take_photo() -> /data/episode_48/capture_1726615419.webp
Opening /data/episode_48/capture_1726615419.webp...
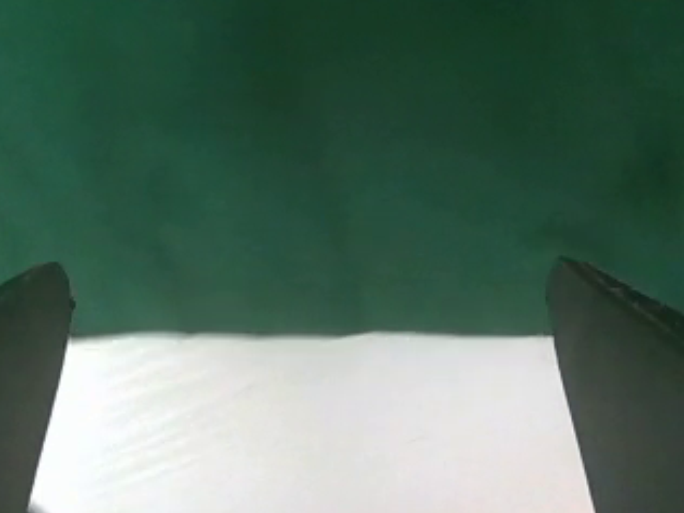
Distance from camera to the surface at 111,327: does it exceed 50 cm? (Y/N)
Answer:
N
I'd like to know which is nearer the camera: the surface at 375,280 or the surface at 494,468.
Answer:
The surface at 375,280
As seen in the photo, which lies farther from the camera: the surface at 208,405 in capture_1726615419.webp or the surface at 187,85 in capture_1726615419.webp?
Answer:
The surface at 208,405 in capture_1726615419.webp
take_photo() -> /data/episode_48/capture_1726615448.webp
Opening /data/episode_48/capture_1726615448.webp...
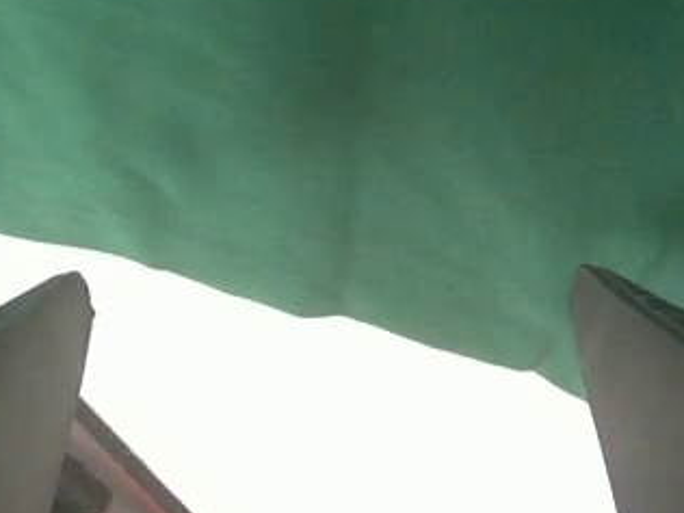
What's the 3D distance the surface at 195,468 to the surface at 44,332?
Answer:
Roughly 16.2 cm
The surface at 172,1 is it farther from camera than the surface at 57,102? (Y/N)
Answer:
N
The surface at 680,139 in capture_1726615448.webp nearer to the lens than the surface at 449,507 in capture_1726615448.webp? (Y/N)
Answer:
Y
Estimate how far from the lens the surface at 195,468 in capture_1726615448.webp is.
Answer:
Roughly 27.3 cm
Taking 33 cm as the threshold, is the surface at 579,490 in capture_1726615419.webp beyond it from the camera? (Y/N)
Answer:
N
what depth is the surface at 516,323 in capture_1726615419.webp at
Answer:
Roughly 20.8 cm
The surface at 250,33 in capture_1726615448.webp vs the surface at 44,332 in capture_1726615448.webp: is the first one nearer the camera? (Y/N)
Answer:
N
